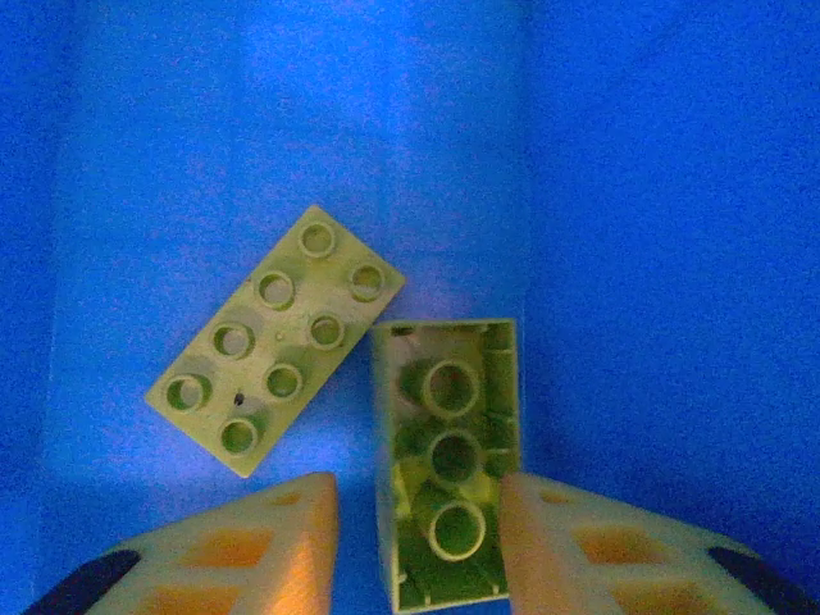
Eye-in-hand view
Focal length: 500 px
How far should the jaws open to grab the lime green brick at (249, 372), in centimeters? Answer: 3.0 centimeters
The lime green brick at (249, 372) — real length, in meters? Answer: 0.061 meters
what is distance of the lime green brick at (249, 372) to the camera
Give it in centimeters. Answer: 11.9 centimeters
